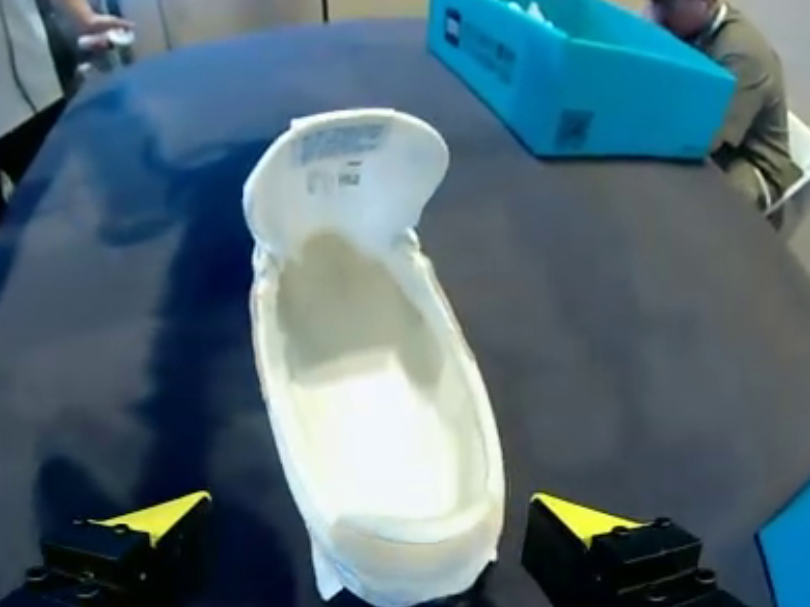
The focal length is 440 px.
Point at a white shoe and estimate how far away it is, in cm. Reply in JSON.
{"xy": [376, 371], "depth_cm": 24.9}
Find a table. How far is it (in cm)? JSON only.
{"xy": [657, 312], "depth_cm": 30.0}
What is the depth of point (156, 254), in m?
0.338
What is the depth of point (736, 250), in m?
0.348
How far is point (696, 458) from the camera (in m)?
0.233
